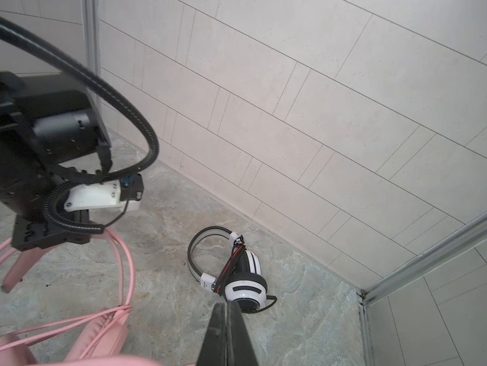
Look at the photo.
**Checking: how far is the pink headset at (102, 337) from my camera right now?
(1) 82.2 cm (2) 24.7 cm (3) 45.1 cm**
2

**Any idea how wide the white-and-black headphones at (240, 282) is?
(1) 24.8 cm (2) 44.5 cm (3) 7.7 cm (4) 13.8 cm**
4

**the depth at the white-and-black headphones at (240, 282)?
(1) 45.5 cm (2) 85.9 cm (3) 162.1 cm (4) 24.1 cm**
1

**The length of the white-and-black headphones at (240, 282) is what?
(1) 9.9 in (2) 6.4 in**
1

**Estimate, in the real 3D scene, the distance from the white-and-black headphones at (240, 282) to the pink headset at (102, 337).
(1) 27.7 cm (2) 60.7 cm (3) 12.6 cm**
1

